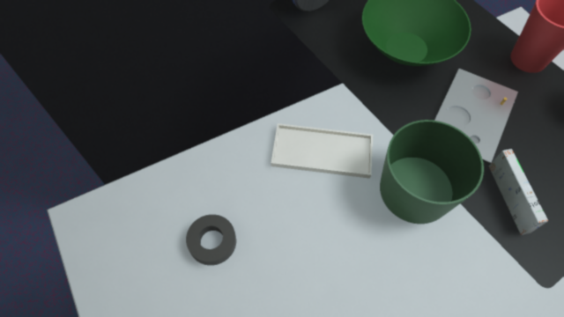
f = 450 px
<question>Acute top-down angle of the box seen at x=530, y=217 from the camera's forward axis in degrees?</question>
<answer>12</answer>
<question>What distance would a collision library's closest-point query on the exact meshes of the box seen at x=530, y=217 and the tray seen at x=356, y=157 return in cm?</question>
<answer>17.4</answer>
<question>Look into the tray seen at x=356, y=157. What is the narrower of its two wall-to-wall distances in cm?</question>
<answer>6.4</answer>
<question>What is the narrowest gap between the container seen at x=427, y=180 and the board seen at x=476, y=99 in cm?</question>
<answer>3.9</answer>
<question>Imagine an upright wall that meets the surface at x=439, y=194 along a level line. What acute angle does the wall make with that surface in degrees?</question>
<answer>90</answer>
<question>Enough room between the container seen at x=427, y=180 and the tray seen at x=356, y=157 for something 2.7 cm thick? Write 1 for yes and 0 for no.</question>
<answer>0</answer>
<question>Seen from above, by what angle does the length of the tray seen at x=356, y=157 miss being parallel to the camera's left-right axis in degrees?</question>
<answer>8</answer>
